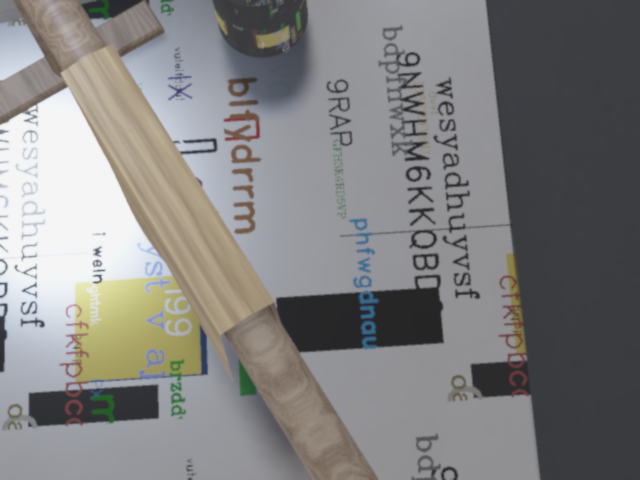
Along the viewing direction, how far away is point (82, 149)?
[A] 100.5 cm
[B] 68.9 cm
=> A
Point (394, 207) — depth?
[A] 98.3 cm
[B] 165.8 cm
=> A
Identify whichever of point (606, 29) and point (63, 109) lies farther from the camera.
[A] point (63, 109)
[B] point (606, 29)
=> B
